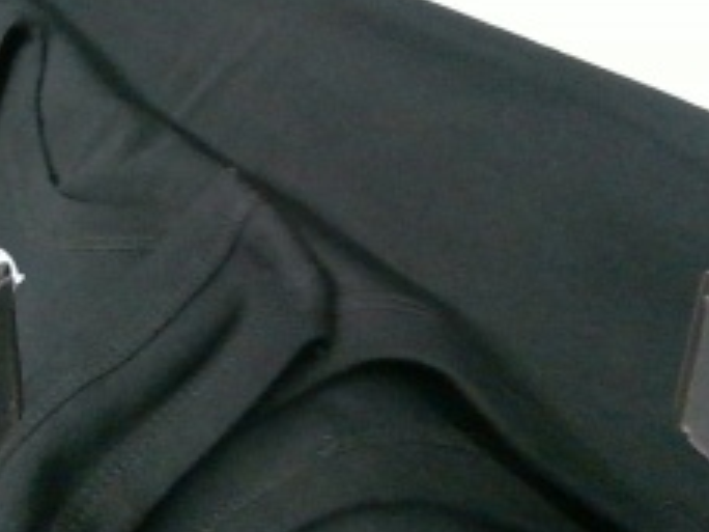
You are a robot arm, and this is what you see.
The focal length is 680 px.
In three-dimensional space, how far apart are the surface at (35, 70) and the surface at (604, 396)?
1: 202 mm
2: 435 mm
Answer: 1
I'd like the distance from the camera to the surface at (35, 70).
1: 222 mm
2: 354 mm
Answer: 1
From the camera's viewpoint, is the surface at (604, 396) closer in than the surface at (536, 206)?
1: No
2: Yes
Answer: 2
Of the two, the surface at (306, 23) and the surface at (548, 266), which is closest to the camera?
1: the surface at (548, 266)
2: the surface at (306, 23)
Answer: 1
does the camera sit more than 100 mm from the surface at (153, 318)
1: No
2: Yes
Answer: 2
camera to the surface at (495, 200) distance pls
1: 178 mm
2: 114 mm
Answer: 1
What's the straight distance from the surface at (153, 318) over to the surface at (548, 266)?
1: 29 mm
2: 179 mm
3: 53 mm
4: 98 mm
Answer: 4
